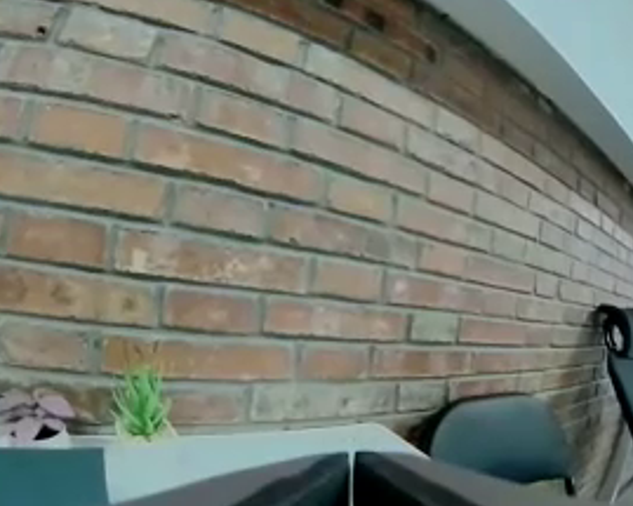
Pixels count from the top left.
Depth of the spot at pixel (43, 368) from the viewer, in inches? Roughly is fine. I'd estimate 13 in.
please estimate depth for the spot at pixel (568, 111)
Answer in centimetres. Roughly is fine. That's 66 cm.
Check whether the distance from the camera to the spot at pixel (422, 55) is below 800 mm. yes
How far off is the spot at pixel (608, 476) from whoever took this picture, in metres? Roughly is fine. It's about 1.09 m away.
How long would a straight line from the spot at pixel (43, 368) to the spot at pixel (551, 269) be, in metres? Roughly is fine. Approximately 0.94 m.
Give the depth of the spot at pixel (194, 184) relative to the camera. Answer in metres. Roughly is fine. It's about 0.39 m away.
